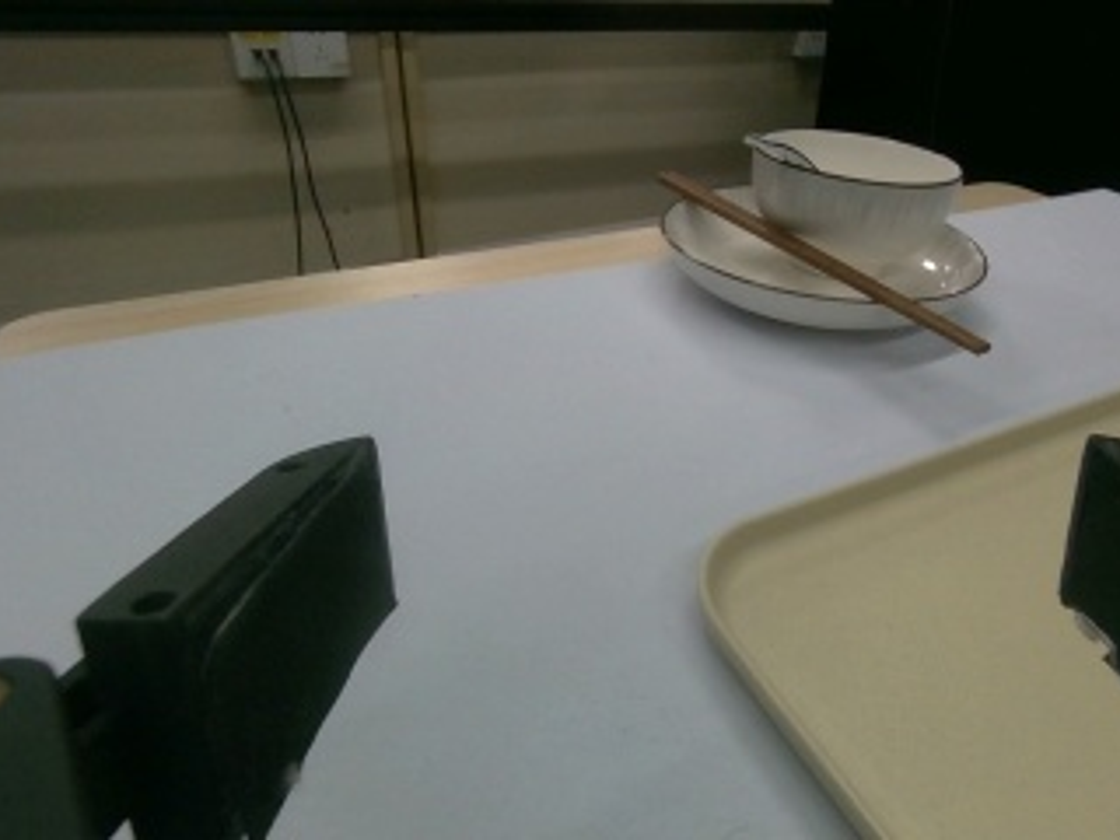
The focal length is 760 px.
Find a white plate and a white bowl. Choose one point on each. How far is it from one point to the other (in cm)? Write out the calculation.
White plate: at (806, 295), depth ~ 35.4 cm
White bowl: at (866, 204), depth ~ 37.7 cm
Difference in the image plane ~ 6.0 cm
Depth difference = 37.7 - 35.4 = 2.3 cm
Total distance = sqrt(difference in the image plane**2 + depth difference**2) = sqrt(6.0**2 + 2.3**2) = 6.4 cm
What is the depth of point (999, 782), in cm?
18.7
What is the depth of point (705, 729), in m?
0.20
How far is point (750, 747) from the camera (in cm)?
19.3
